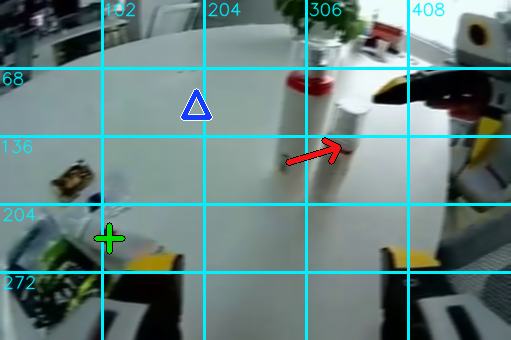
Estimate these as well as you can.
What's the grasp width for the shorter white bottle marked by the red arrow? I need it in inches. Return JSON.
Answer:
{"result_in": 1.1}
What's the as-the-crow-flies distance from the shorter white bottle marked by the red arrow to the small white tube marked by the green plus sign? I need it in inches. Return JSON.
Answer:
{"result_in": 8.8}
